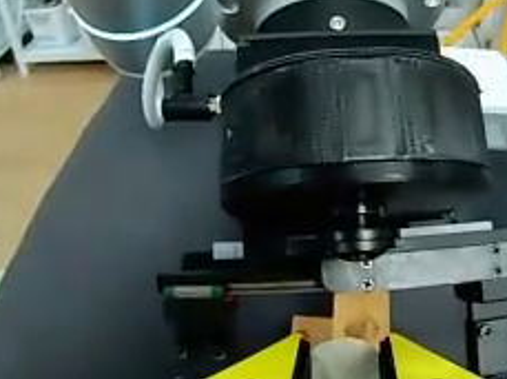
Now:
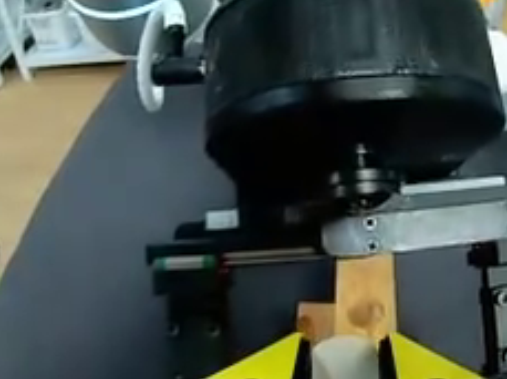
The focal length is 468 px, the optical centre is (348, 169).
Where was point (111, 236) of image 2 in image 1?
[111, 243]
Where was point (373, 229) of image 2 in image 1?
[369, 268]
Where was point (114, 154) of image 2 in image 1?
[113, 161]
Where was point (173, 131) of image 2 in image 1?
[171, 143]
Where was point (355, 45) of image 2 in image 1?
[362, 132]
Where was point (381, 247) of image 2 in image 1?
[376, 285]
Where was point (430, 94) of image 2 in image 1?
[427, 176]
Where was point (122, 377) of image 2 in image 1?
out of view
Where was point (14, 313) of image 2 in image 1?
[14, 316]
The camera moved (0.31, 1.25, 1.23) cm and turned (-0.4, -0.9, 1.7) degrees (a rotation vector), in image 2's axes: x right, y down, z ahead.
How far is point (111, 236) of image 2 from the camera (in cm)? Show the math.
Same point in image 1: (111, 243)
Lens distortion: too large to triangulate
Depth by eye ≈ 40.5 cm
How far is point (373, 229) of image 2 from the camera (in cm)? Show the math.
Same point in image 1: (369, 268)
Lens distortion: small
With the camera's turn undone = (369, 268) rotated by (0.4, 0.9, -1.7) degrees = (379, 264)
Shift in y = 264 - 229 = 35 px
Pixels from centre = 264 - 169 = 95 px
Depth = (focal length * move down - pixels from centre * move ahead) / shift = (468 * 1.25 - 95 * 1.23) / 35 = (585 - 116.85) / 35 = 468.15 / 35 = 13.4 cm
